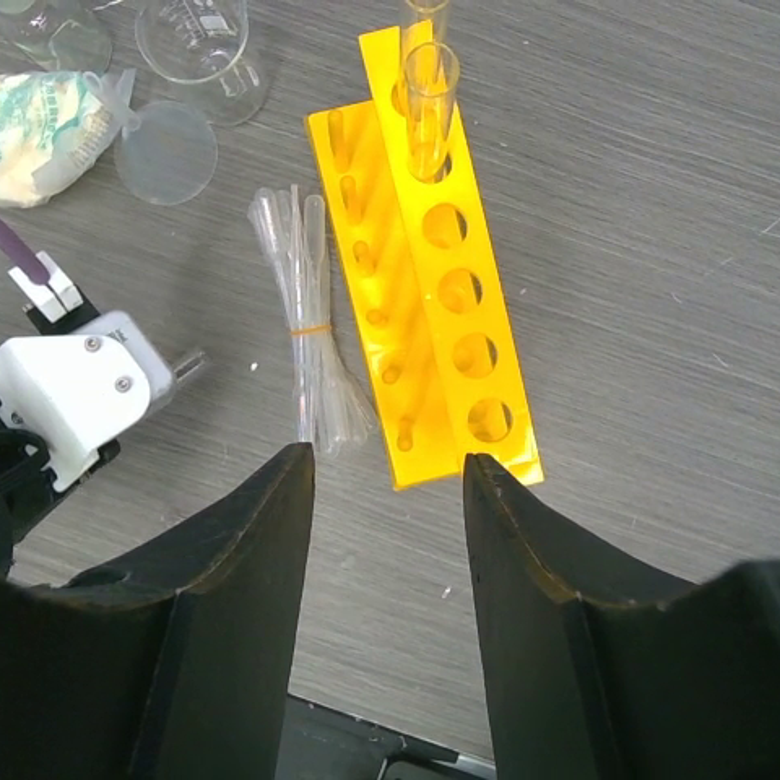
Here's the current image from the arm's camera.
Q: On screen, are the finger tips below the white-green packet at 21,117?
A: yes
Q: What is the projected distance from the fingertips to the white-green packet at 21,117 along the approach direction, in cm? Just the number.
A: 27.1
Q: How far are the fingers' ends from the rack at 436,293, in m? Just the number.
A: 0.167
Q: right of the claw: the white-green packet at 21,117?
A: no
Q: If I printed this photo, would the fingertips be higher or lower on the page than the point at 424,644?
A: higher
